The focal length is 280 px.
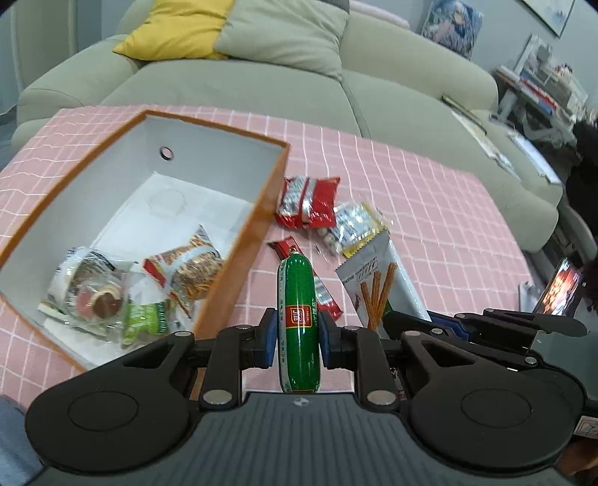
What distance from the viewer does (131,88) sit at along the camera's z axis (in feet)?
1.83

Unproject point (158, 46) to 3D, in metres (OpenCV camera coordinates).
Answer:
(-0.453, -0.655, 0.626)

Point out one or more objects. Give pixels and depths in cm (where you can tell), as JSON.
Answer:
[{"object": "orange box", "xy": [239, 261]}, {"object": "small green packet", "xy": [146, 318], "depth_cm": 21.4}, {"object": "green sausage", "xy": [298, 321], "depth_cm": 13.4}]

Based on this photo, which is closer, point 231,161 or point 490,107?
point 231,161

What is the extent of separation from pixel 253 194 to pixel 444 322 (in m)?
0.28

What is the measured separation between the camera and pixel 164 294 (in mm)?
269

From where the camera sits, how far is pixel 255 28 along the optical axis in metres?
0.67

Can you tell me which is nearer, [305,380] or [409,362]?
[409,362]

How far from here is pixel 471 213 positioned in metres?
0.52

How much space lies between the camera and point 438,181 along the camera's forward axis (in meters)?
0.55

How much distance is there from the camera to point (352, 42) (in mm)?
891

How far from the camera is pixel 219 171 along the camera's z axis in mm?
350

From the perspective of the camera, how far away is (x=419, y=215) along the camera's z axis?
0.46 metres

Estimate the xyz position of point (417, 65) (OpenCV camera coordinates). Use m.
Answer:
(0.532, -0.837, 0.972)

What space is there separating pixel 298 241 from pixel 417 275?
0.18 metres

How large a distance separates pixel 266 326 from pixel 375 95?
908mm

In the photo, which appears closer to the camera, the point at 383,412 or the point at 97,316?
the point at 383,412

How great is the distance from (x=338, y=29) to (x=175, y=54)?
0.60 meters
